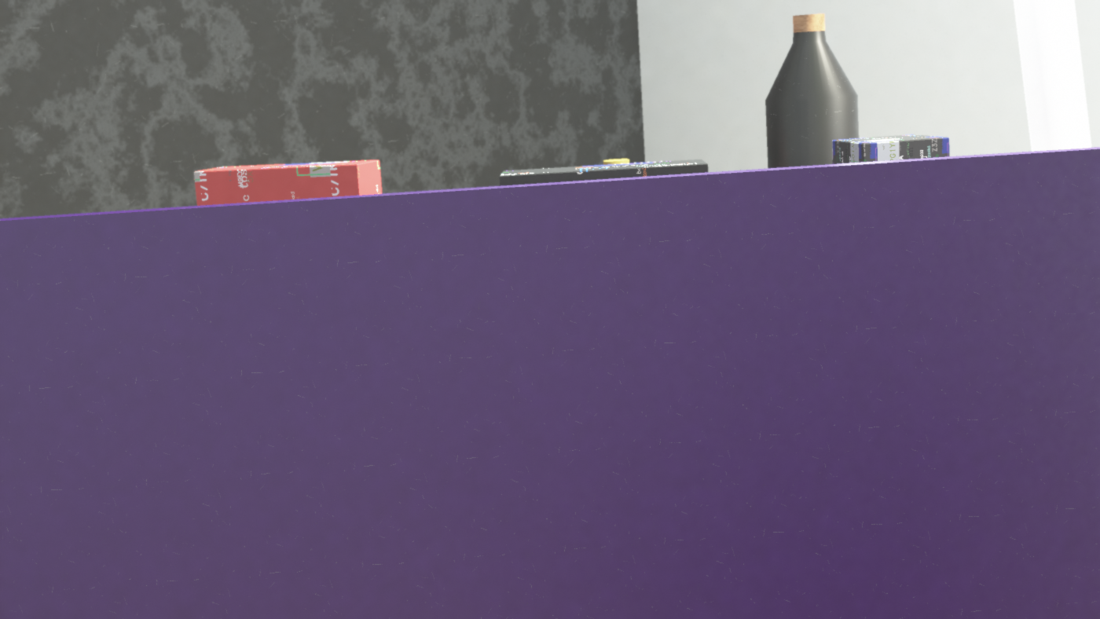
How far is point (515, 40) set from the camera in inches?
199.85

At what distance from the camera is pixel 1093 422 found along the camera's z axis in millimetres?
1103

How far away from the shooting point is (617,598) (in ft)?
3.60

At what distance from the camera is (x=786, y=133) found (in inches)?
57.12

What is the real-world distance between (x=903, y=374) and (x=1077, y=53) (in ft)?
2.27

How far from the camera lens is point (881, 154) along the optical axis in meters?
1.23

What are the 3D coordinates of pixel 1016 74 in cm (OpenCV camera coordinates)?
(133.5, -67.4, 439.5)

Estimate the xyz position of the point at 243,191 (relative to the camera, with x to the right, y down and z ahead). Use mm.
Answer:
(-286, -110, 1430)

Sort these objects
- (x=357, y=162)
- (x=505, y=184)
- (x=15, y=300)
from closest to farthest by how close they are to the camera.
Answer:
1. (x=15, y=300)
2. (x=505, y=184)
3. (x=357, y=162)

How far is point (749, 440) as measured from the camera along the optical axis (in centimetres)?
108.7

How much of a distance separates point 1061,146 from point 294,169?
0.80 metres

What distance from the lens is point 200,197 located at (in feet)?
4.73

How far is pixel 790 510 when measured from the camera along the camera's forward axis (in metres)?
1.10

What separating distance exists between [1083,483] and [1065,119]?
623mm

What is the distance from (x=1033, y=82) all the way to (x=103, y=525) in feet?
3.52

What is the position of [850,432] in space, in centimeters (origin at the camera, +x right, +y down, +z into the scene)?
(21.4, 8.7, 109.1)

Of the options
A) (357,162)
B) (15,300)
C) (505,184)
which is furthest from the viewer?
(357,162)

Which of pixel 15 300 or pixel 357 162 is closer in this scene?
pixel 15 300

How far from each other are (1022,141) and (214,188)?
3.43m

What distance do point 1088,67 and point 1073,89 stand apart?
2.81 m

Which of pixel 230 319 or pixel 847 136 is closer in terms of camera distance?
pixel 230 319

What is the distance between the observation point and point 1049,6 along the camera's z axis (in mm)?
1609
